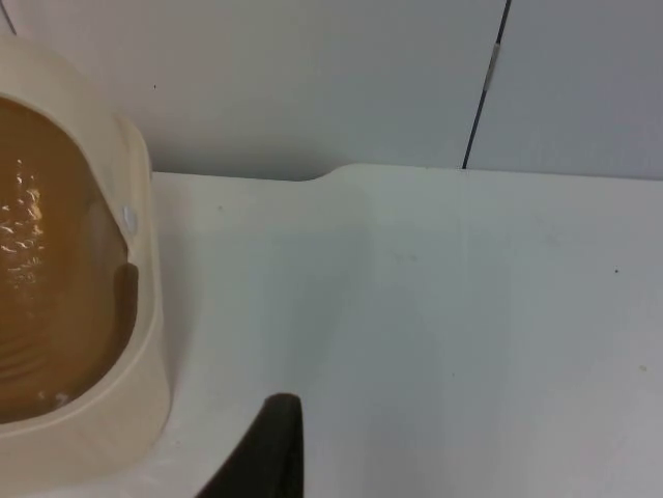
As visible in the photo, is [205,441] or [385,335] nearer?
[205,441]

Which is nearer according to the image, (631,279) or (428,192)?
(631,279)

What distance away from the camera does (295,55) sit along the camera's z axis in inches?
20.51

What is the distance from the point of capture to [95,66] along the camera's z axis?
1.818ft

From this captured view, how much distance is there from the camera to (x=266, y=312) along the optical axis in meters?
0.530

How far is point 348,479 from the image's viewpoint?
449 mm

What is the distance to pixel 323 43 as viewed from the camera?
50.8 cm

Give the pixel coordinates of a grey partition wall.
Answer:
(312, 72)

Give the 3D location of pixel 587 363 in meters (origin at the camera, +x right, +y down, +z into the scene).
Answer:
(0.203, 0.076, 0.503)

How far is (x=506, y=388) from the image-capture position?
0.490m

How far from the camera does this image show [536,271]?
556 millimetres

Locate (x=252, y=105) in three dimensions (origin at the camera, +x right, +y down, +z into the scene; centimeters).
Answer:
(-7.1, -14.7, 57.4)

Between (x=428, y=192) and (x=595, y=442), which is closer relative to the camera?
(x=595, y=442)

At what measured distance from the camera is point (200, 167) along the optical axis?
65.5 centimetres

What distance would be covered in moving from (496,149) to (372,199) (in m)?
0.125

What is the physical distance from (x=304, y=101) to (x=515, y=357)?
0.285 m

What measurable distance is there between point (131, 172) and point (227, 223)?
17.4cm

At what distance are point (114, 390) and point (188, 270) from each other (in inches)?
8.48
